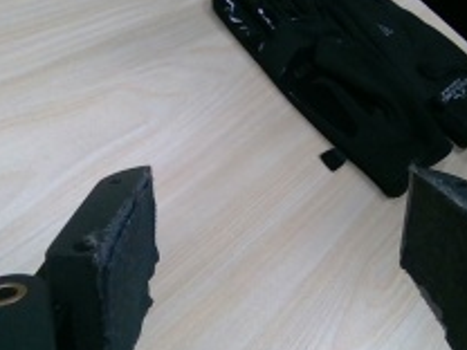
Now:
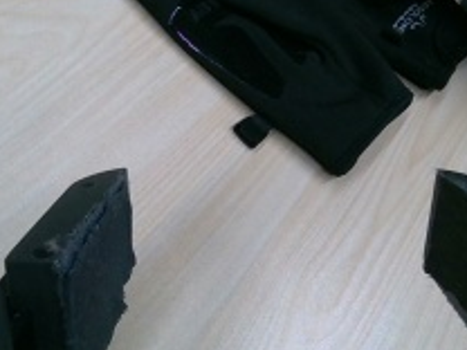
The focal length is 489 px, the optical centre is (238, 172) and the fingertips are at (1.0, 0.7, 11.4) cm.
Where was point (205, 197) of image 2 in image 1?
[296, 203]
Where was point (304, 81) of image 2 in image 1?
[371, 127]
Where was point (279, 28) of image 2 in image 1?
[354, 87]
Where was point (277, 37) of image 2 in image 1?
[352, 94]
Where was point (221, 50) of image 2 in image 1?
[313, 100]
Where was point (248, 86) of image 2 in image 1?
[331, 127]
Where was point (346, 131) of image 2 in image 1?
[401, 165]
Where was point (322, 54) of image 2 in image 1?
[385, 109]
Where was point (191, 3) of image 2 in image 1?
[294, 65]
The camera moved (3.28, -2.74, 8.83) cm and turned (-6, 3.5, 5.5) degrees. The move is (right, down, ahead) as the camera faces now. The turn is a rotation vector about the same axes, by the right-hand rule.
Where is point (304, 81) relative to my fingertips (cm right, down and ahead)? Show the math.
Match in image 1: (371, 127)
Lens distortion: small
With the camera's turn undone = (371, 127) rotated by (6, -3.5, -5.5) degrees = (334, 65)
Parallax in x = 334 - 304 = 30 px
Pixels from centre = 334 - 238 = 96 px
Depth = (focal length * move right - pixels from centre * move ahead) / parallax = (489 * 3.28 - 96 * 8.83) / 30 = (1603.92 - 847.68) / 30 = 756.24 / 30 = 25.2 cm
Right of the camera = (x - centre x) * depth / focal length = (304 - 238) * 25.2 / 489 = 3.4 cm
Down from the camera = (y - centre y) * depth / focal length = (81 - 172) * 25.2 / 489 = -4.7 cm
From the fingertips = (right, down, depth) - fingertips = (3.4, -4.7, 25.2) - (1.0, 0.7, 11.4) = (2.4, -5.4, 13.8) cm
Between the fingers? no
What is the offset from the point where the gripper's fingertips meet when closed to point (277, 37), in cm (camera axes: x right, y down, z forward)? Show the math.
Match in image 1: (352, 94)
Lens distortion: small
With the camera's turn undone = (352, 94) rotated by (6, -3.5, -5.5) degrees = (313, 32)
Parallax in x = 313 - 277 = 36 px
Pixels from centre = 313 - 238 = 75 px
Depth = (focal length * move right - pixels from centre * move ahead) / parallax = (489 * 3.28 - 75 * 8.83) / 36 = (1603.92 - 662.25) / 36 = 941.67 / 36 = 26.2 cm
Right of the camera = (x - centre x) * depth / focal length = (277 - 238) * 26.2 / 489 = 2.1 cm
Down from the camera = (y - centre y) * depth / focal length = (37 - 172) * 26.2 / 489 = -7.2 cm
From the fingertips = (right, down, depth) - fingertips = (2.1, -7.2, 26.2) - (1.0, 0.7, 11.4) = (1.1, -7.9, 14.8) cm
Between the fingers? no
